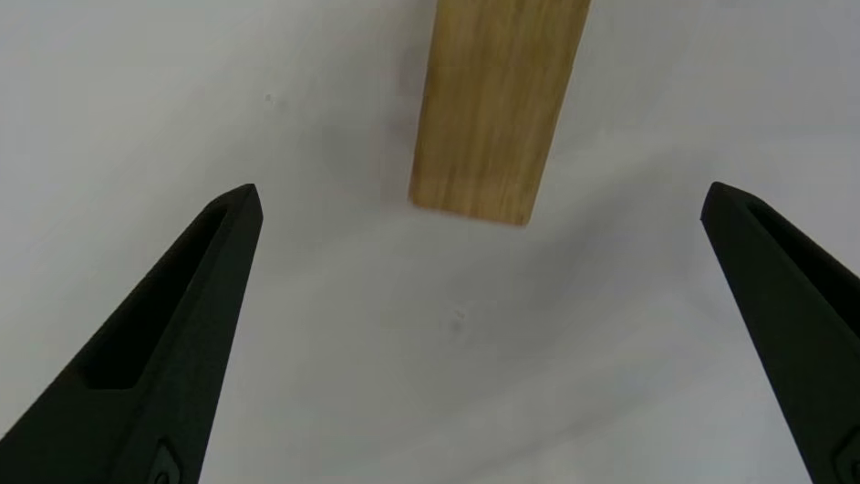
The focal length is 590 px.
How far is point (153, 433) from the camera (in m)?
0.074
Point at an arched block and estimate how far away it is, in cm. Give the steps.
Location: (505, 84)
Edges: (428, 62), (566, 90)
Size in the image = sqrt((566 - 428)^2 + (90 - 62)^2) = 141 px
Physical size: about 2.9 cm
Depth = focal length * physical size / size in the image = 590 * 2.9 / 141 = 12.1 cm
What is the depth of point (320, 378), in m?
0.210
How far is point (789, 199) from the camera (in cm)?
16.6
